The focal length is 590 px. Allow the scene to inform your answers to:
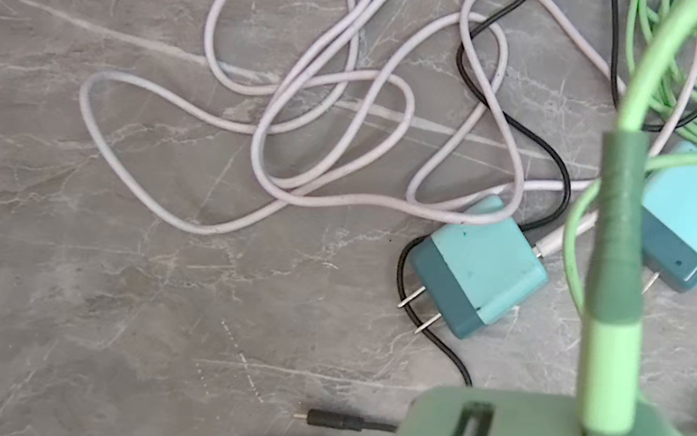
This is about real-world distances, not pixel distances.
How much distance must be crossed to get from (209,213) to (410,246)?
0.333 feet

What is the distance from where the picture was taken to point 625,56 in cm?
24.6

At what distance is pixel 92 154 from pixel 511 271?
223mm

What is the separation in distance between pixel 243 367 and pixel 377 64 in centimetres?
14.7

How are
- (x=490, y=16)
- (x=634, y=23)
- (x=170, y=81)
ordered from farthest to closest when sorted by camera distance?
(x=170, y=81)
(x=490, y=16)
(x=634, y=23)

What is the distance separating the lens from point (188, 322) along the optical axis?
308 mm

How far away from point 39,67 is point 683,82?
1.061ft

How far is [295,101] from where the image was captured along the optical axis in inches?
12.31

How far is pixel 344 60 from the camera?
1.012 ft

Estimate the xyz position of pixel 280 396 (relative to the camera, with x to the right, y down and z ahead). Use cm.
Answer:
(-2.7, 7.6, 28.3)

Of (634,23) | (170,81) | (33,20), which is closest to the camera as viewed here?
(634,23)

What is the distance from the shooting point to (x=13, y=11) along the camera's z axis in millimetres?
385

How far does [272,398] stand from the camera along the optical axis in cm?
28.5

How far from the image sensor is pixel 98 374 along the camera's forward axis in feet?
1.045

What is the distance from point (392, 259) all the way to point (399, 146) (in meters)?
0.051

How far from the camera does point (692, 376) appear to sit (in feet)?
0.710

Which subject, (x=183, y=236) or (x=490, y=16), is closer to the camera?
(x=490, y=16)

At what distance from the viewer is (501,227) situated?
233 mm

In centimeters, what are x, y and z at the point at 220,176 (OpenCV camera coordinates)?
(-5.6, -1.7, 31.9)

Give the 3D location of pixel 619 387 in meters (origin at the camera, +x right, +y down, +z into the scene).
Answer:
(0.034, 0.020, 0.068)

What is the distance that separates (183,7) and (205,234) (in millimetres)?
114

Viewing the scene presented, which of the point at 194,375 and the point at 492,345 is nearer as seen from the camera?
the point at 492,345
